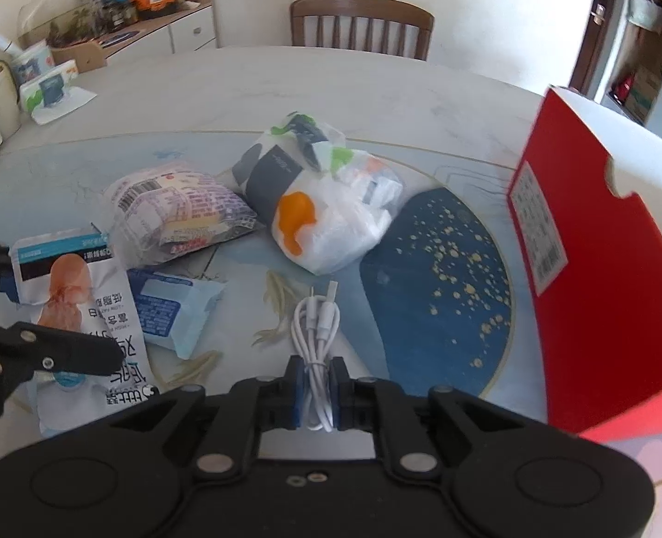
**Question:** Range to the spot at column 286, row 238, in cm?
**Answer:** Approximately 19.5 cm.

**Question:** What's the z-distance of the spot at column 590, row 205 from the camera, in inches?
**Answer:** I'd say 5.8 in.

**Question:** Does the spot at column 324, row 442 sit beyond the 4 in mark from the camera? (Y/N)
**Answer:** Y

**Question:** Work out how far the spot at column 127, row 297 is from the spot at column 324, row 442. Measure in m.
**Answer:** Looks like 0.128 m.

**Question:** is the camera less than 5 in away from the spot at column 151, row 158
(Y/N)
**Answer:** N

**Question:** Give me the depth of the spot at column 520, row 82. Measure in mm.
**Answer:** The camera is 982 mm from the spot at column 520, row 82.

